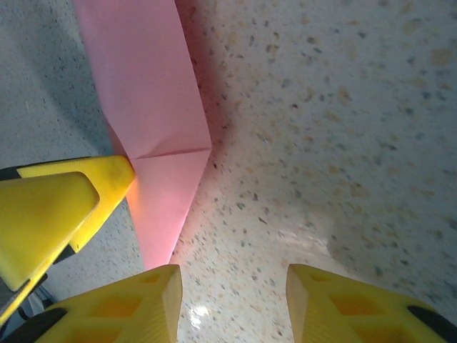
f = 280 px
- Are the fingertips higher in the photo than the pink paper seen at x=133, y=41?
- no
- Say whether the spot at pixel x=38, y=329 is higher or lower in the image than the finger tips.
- lower
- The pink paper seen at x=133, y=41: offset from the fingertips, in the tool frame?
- left by 4.9 centimeters, up by 7.1 centimeters and forward by 8.5 centimeters
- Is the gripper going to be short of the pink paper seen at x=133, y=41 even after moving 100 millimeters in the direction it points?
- no
